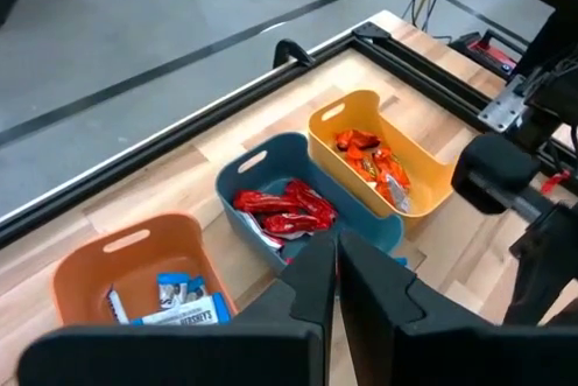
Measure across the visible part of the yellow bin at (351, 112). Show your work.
Physical span: about 21.5 cm
Opposite edges: (323, 107), (435, 208)
Apparent span = sqrt((435 - 323)^2 + (208 - 107)^2) = 151 px
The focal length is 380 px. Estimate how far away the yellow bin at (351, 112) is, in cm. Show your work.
Depth = focal length * physical span / apparent span = 380 * 21.5 / 151 = 54.1 cm
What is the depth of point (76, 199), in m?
0.472
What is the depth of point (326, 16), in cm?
246.3
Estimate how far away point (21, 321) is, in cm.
38.9
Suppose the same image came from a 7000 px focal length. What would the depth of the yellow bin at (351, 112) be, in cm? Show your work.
Depth = focal length * physical span / apparent span = 7000 * 21.5 / 151 = 996.7 cm
